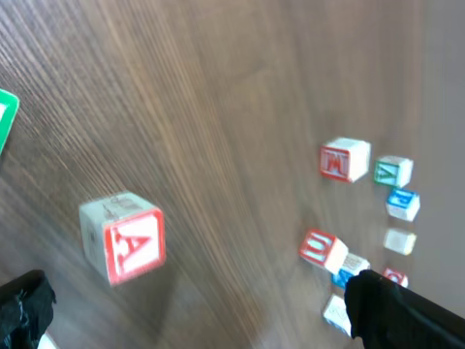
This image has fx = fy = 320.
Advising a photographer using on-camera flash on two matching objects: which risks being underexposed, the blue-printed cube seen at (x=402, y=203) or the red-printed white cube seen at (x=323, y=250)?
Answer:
The blue-printed cube.
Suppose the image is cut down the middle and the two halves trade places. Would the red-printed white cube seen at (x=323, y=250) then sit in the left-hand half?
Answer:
Yes.
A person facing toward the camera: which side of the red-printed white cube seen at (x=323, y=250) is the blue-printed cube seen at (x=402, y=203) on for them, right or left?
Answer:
Left.
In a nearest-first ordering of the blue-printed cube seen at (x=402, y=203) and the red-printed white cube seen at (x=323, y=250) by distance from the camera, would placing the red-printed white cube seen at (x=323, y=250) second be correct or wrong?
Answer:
Wrong.
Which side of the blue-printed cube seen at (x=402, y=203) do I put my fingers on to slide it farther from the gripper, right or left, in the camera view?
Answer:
Left.
